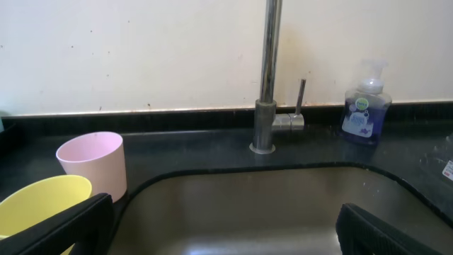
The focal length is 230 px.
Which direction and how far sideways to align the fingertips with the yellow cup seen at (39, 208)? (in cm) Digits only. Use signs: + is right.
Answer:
-19
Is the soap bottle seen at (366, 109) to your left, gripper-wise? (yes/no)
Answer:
No
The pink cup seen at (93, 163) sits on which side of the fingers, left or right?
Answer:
left
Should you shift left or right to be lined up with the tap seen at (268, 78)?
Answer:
right
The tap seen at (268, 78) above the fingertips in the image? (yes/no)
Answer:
Yes
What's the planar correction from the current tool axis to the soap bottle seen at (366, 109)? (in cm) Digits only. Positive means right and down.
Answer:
27, 10
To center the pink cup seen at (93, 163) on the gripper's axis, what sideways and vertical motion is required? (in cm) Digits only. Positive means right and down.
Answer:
-16, 9
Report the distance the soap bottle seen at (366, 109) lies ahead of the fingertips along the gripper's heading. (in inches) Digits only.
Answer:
14
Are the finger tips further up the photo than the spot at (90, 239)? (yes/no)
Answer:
Yes
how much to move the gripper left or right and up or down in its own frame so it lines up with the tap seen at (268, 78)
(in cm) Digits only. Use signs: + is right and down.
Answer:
6, 3
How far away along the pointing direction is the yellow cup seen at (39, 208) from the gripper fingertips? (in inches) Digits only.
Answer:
4
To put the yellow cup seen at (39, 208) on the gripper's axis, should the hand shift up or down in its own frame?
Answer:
down
